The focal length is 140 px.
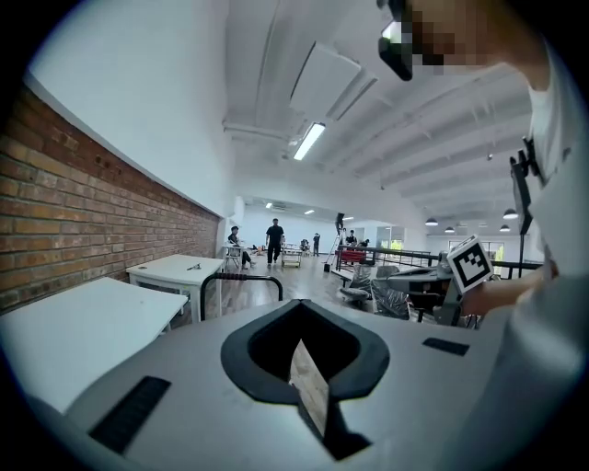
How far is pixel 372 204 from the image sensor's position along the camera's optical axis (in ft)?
15.144

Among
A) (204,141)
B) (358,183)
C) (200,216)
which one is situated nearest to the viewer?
(204,141)

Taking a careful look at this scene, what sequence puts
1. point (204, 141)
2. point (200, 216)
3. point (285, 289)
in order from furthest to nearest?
point (285, 289) > point (200, 216) > point (204, 141)

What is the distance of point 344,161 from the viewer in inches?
141.02

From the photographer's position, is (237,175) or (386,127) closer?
(386,127)

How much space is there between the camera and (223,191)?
2.697 meters

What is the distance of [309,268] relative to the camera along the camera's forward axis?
4.962m

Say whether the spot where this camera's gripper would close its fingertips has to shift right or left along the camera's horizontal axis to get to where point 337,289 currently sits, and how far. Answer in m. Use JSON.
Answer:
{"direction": "right", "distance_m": 0.915}

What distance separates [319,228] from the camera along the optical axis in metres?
5.806

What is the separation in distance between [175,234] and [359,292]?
8.825 feet

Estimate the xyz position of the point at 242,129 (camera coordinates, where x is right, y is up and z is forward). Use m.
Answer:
(-0.881, 1.712, 1.861)

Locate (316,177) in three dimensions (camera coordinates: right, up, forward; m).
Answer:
(0.605, 1.765, 4.089)

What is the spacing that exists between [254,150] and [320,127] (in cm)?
200.3

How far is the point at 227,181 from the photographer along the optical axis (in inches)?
115.15

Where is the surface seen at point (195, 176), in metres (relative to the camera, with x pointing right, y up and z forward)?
(-1.164, 0.669, 1.325)

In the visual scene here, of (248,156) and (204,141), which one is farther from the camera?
(248,156)

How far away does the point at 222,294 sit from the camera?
2065mm

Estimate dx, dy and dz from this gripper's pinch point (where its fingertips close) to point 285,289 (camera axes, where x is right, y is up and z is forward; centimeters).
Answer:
(-23.1, -109.4, 263.6)

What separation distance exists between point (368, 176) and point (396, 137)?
1.789 meters

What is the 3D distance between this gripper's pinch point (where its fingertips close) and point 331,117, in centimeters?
227.3

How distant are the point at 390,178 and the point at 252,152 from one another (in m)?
4.354

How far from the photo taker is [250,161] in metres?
3.525

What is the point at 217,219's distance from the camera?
10.283 feet

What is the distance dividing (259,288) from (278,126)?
10.808 feet

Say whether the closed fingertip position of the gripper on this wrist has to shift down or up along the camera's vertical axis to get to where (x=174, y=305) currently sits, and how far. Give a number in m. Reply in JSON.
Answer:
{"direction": "down", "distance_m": 0.261}

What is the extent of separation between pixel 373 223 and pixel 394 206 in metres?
1.476
